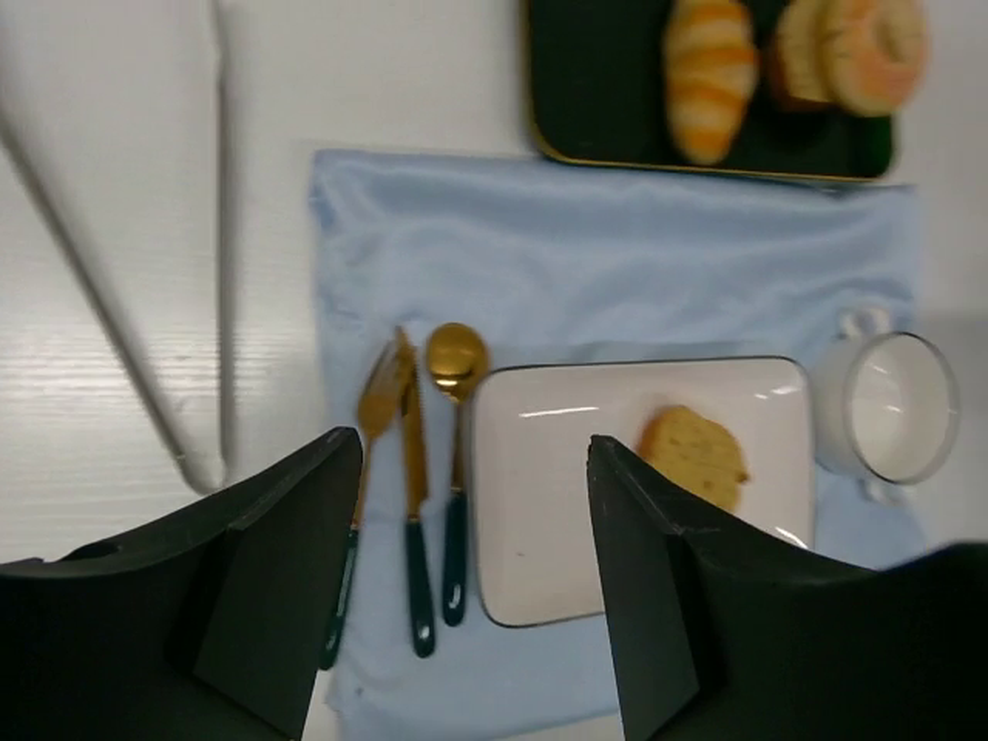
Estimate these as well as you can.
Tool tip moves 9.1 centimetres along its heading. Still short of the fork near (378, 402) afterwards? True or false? true
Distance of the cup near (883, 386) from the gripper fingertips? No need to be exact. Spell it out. forty-three centimetres
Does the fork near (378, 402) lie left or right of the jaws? left
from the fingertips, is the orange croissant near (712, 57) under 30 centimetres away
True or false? false
